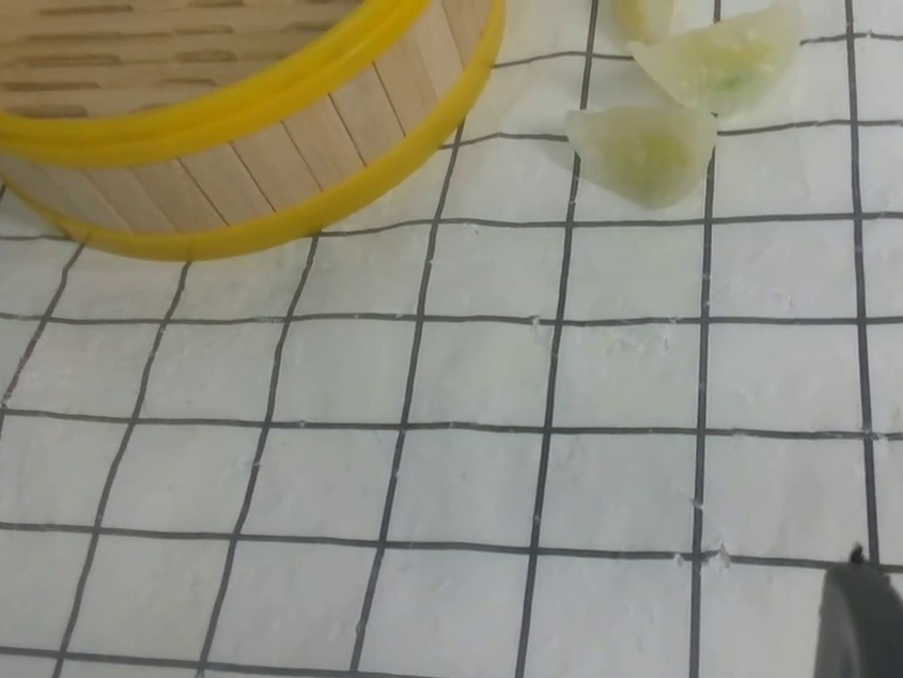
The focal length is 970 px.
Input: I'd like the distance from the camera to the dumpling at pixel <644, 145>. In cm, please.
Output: Somewhere near 33.2 centimetres.
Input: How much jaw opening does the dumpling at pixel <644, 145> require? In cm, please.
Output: It measures about 3.3 centimetres.
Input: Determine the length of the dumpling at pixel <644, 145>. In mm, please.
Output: My estimate is 48 millimetres.
